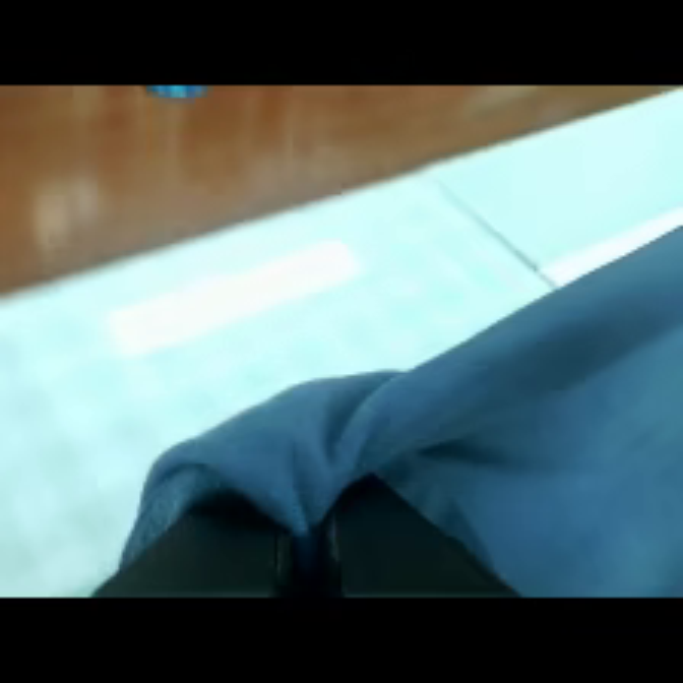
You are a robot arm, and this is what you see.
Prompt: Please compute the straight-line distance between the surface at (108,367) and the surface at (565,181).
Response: roughly 75.2 cm

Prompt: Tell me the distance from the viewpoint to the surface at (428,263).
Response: roughly 98.0 cm

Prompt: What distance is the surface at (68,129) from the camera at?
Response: roughly 84.3 cm

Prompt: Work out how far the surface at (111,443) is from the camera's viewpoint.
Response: roughly 74.6 cm

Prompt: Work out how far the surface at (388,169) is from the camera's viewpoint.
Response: roughly 107.3 cm

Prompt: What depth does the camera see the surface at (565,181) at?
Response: roughly 113.2 cm

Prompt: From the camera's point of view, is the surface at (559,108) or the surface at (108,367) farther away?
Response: the surface at (559,108)

